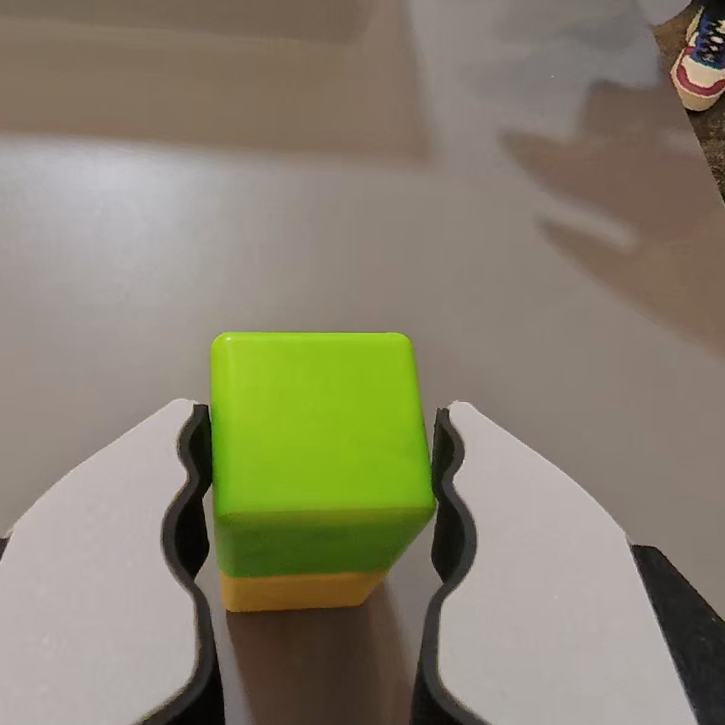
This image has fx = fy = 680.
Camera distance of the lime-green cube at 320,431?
Roughly 12.9 cm
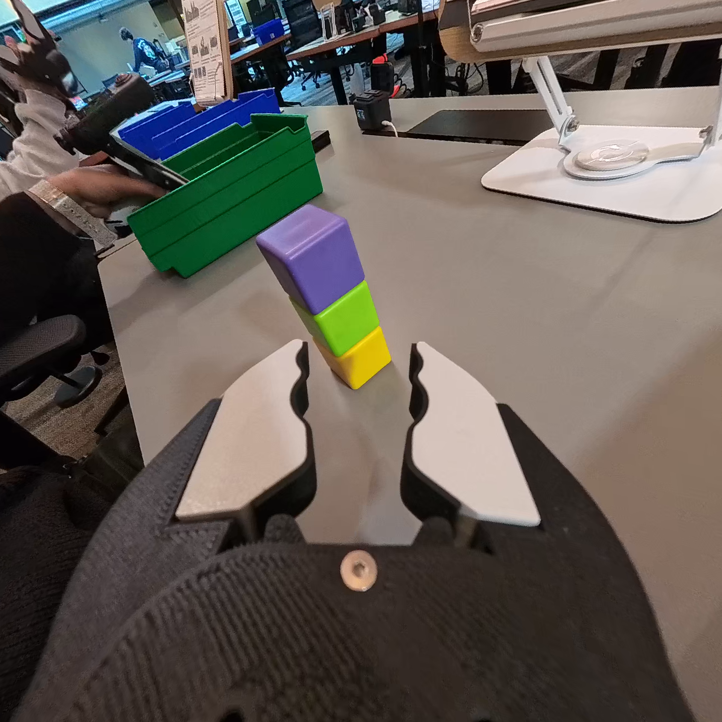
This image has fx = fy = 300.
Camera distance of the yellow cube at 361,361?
Roughly 22.7 cm
